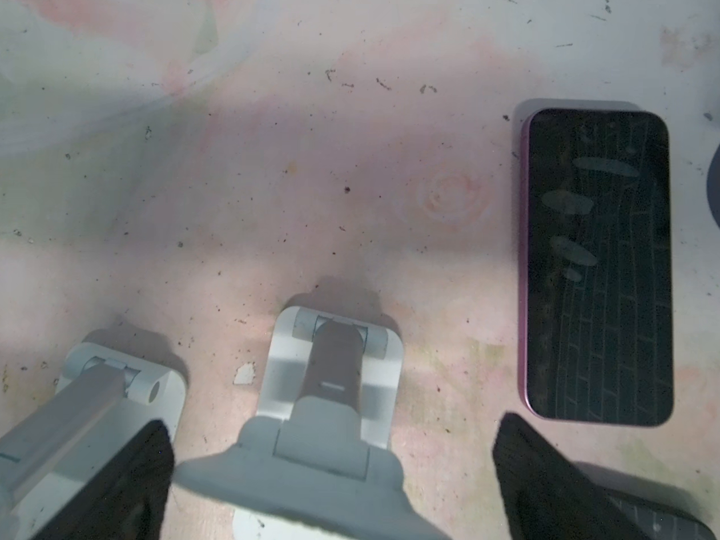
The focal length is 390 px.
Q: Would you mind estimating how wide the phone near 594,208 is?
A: 7.3 cm.
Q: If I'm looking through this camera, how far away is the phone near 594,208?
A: 19.7 cm.
